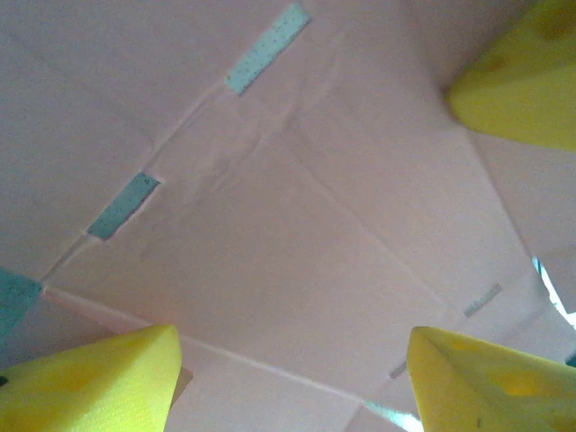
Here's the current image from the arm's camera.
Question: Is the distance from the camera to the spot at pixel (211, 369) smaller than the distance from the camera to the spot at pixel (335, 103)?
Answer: no

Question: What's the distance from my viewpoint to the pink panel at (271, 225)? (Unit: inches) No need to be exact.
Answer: approx. 4 inches

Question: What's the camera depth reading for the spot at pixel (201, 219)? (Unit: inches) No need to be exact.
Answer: approx. 3 inches

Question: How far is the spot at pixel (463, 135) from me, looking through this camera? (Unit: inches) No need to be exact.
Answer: approx. 4 inches

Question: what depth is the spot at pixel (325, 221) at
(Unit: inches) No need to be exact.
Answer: approx. 4 inches

